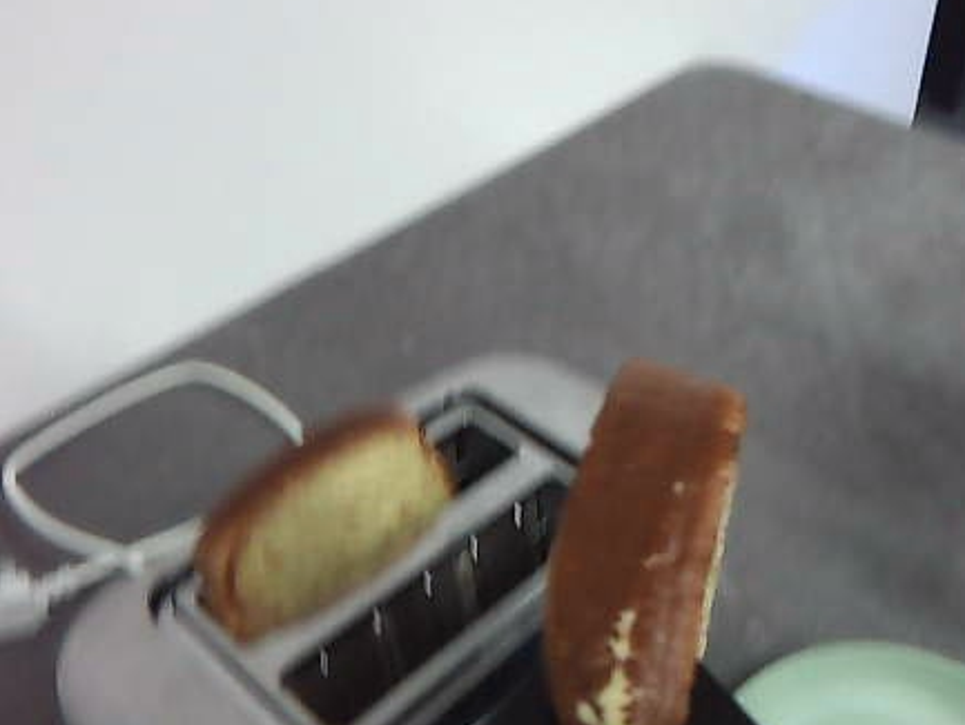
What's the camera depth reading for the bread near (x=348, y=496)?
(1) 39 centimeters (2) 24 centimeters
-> (1)
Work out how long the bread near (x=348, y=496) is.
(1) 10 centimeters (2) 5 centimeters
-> (1)
